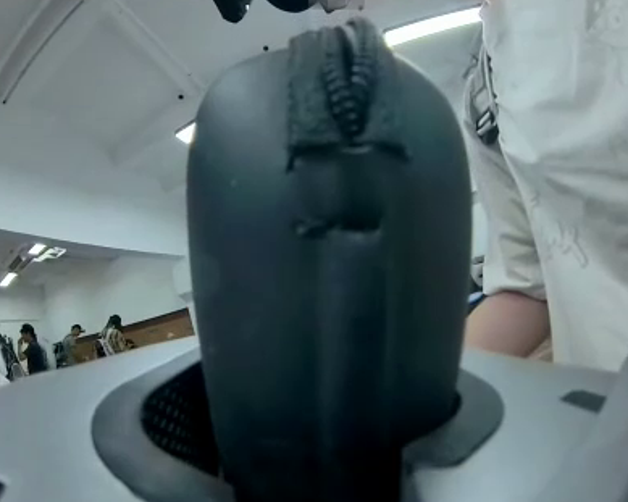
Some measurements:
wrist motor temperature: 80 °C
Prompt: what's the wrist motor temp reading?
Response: 80 °C

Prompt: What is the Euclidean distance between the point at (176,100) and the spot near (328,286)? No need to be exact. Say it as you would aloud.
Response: three hundred five centimetres

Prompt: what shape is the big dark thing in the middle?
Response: It's a tall, upright block with rounded top corners.

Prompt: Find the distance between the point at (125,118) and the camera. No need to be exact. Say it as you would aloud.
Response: two hundred three centimetres

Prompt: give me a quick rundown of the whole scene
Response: A large dark rounded object fills the middle of the view, over a pale flat surface. Someone in light-colored clothes is close by on the right, and a few people are in the background on the left. It's an indoor room with white walls and ceiling lights.

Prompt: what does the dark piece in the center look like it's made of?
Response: Smooth dark plastic, by the look of it

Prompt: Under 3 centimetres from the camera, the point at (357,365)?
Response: no

